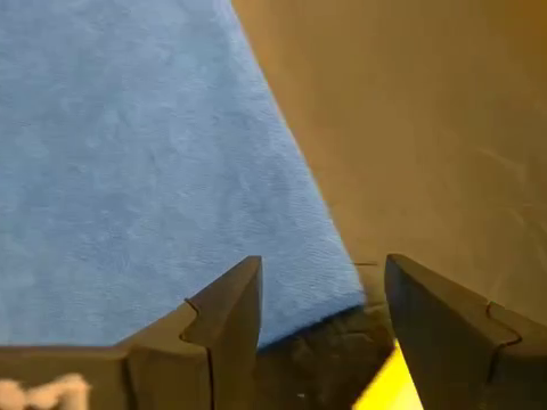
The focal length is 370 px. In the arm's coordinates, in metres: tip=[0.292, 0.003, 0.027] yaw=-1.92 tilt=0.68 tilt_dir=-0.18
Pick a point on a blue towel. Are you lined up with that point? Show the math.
Blue towel: pixel (138, 181)
Where the gripper would land, going straight down: (328, 281)
Offset right in the picture ~ -0.081 m
Offset up in the picture ~ 0.044 m
Picture right, in the arm's axes = (cos(yaw), sin(yaw)) = (cos(-1.92), sin(-1.92)) = (-0.342, -0.940)
Picture up, in the arm's axes = (-sin(yaw), cos(yaw)) = (0.940, -0.342)
Move = offset right * picture right + offset up * picture up = -0.081 * (-0.342, -0.940) + 0.044 * (0.940, -0.342) = (0.069, 0.061) m
Goal = tip + move = (0.292, 0.003) + (0.069, 0.061) = (0.361, 0.064) m
Distance to move = sqrt(0.069**2 + 0.061**2) = 0.092 m
Lined up (within 0.02 m)? 0.092 >= 0.02, so no
